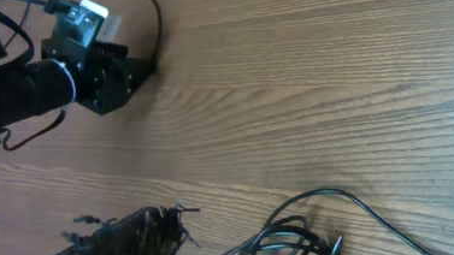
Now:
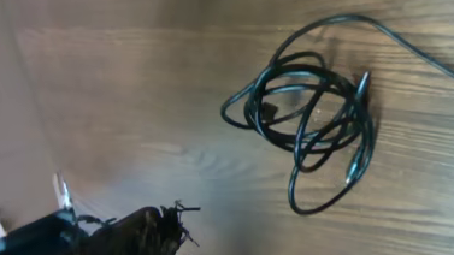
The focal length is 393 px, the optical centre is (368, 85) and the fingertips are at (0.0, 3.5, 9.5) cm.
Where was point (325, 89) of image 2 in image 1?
[310, 249]
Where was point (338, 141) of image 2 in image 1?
out of view
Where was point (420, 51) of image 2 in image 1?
[385, 222]
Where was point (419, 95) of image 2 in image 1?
out of view
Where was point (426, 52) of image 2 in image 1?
[390, 223]
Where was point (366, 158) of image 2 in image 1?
out of view
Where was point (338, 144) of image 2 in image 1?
out of view
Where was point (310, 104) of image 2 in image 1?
out of view
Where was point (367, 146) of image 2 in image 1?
out of view
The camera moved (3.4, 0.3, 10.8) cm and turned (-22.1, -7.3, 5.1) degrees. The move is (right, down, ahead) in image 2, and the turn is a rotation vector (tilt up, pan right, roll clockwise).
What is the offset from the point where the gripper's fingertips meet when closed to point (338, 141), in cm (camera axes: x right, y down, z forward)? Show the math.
Same point in image 1: out of view, so can't triangulate
Estimated depth ≈ 35.1 cm
Right of the camera = (x - centre x) * depth / focal length = (338 - 368) * 35.1 / 393 = -2.7 cm
Down from the camera = (y - centre y) * depth / focal length = (141 - 85) * 35.1 / 393 = 5.0 cm
Offset = (right, down, depth) - fingertips = (-2.7, 5.0, 35.1) - (0.0, 3.5, 9.5) = (-2.7, 1.5, 25.6) cm
Would closing now pinch that exact spot? no
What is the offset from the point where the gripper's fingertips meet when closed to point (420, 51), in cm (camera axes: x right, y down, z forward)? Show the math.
Same point in image 1: (385, 222)
Lens distortion: small
Without the rotation = (385, 222) rotated by (22.1, 7.3, -5.1) degrees = (439, 62)
Parallax in x = 439 - 420 = 19 px
Pixels from centre = 439 - 368 = 71 px
Depth = (focal length * move right - pixels from centre * move ahead) / parallax = (393 * 3.4 - 71 * 10.8) / 19 = (1336.2 - 766.8) / 19 = 569.4 / 19 = 30.0 cm
Right of the camera = (x - centre x) * depth / focal length = (420 - 368) * 30.0 / 393 = 4.0 cm
Down from the camera = (y - centre y) * depth / focal length = (51 - 85) * 30.0 / 393 = -2.6 cm
Offset = (right, down, depth) - fingertips = (4.0, -2.6, 30.0) - (0.0, 3.5, 9.5) = (4.0, -6.1, 20.5) cm
Would closing now pinch that exact spot? no
